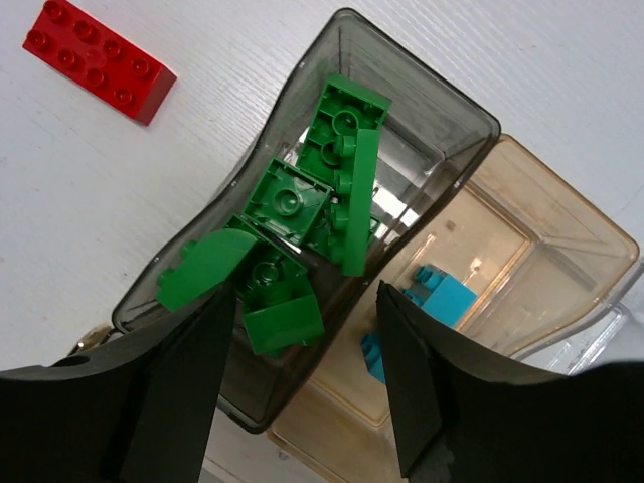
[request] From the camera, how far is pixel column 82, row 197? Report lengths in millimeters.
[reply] 219 mm
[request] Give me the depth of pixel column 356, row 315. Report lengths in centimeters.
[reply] 22.9 cm
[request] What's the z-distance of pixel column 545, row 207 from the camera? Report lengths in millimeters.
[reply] 184 mm
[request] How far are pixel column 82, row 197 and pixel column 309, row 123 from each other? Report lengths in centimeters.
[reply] 13.4 cm
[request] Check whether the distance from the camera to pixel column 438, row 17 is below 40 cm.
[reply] yes
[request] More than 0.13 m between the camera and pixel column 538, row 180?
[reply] yes
